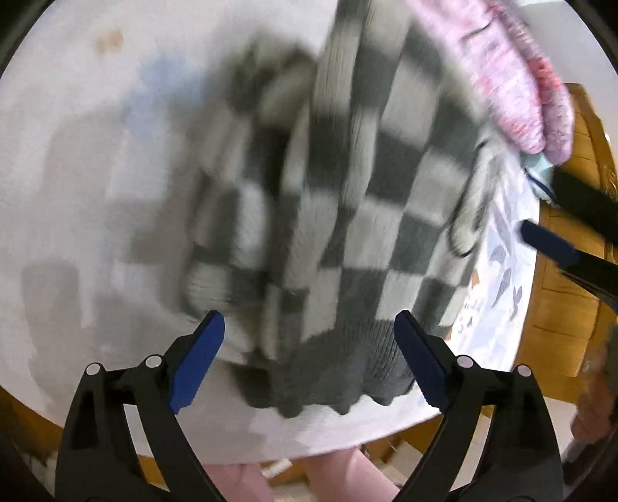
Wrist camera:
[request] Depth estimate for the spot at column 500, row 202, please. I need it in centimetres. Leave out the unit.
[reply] 54.4
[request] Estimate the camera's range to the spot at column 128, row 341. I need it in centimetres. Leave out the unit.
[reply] 18.5
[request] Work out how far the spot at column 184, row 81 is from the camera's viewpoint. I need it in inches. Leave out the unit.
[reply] 6.9
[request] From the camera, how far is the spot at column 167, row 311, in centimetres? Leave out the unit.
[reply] 19.7
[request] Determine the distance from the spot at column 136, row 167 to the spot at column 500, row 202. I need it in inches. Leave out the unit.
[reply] 33.1
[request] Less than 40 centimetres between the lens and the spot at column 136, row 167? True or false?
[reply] True.
